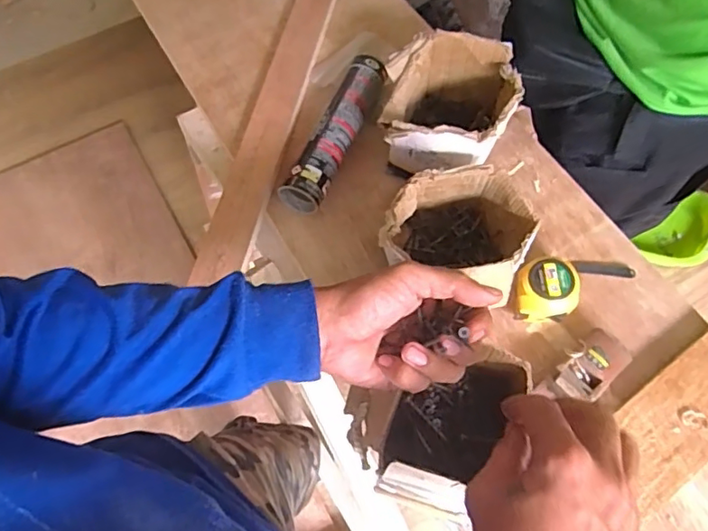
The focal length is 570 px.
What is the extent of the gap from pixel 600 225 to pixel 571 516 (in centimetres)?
42.1

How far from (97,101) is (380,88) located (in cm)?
160.4

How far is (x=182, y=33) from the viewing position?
2.602 ft

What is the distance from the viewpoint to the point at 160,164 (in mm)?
1861

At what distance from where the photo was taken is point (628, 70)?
668 millimetres

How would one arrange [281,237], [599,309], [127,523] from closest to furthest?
[127,523] < [599,309] < [281,237]

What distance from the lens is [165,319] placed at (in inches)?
14.71

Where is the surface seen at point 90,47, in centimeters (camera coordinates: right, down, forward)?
(-96.8, -80.2, 208.1)

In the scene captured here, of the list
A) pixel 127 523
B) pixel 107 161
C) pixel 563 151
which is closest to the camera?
pixel 127 523

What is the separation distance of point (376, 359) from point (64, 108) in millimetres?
1946

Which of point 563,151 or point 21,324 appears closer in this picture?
point 21,324

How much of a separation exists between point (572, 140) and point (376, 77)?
0.283 m

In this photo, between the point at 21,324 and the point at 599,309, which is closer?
the point at 21,324

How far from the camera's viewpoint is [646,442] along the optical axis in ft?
1.681

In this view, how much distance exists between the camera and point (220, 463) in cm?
58.5

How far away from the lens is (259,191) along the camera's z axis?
651 millimetres

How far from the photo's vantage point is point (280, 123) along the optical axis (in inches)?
27.19

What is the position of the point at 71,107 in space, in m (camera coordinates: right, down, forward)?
(-0.976, -0.545, 1.957)

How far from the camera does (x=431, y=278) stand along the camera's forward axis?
39.5 cm

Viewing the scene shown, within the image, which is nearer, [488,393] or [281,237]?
[488,393]

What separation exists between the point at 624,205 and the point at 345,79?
0.448m

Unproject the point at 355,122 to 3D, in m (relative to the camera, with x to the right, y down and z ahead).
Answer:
(0.002, -0.168, 0.665)

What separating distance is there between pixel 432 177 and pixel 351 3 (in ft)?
1.273
